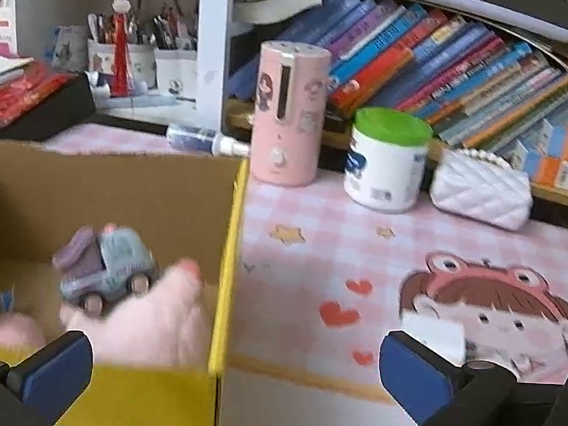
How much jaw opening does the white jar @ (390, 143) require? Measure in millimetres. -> 90mm
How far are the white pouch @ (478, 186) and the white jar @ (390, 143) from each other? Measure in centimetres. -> 12.3cm
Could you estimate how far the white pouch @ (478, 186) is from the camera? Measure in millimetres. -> 531mm
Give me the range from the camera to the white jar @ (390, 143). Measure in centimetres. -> 52.2cm
